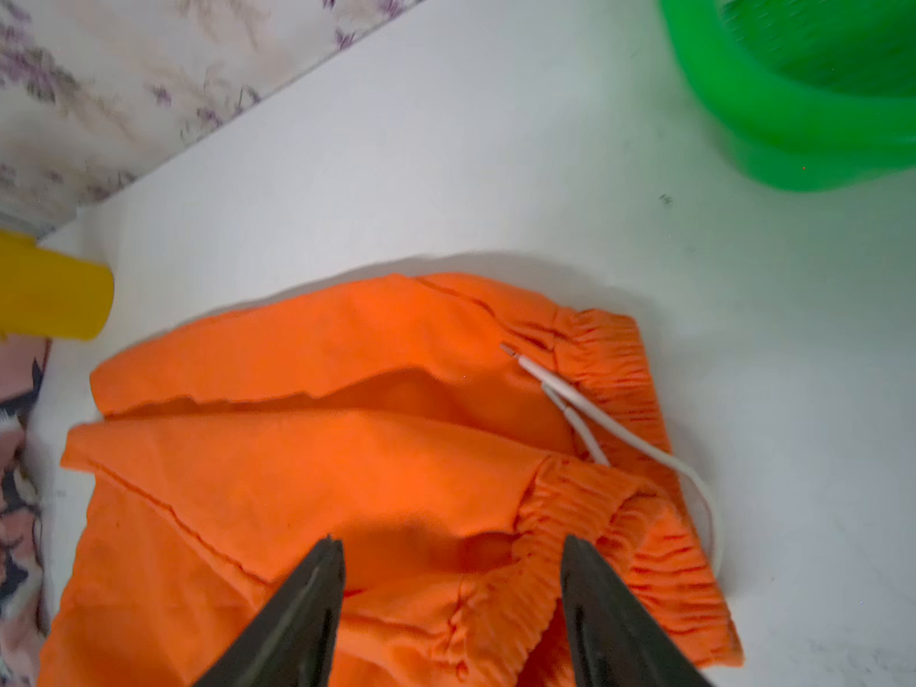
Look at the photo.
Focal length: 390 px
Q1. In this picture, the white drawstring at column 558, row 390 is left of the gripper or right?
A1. Should be right.

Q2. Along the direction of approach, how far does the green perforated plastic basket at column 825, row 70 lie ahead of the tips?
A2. Around 6.2in to go.

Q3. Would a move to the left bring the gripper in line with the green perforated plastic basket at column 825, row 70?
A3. No.

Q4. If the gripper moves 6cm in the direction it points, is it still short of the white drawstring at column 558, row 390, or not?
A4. Yes.

